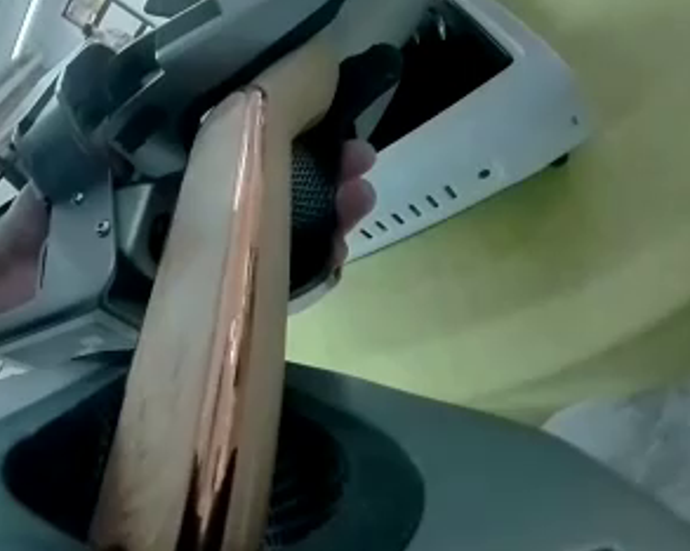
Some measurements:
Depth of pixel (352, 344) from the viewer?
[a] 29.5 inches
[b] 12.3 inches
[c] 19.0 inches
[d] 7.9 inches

[b]

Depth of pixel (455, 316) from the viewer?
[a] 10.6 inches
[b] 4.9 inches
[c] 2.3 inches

[a]

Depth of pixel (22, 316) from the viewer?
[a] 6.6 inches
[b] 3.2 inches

[b]

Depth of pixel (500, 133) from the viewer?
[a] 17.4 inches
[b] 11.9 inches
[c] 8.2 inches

[c]

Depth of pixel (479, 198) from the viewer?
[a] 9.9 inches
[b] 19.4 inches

[a]

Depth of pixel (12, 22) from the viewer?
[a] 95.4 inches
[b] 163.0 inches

[a]

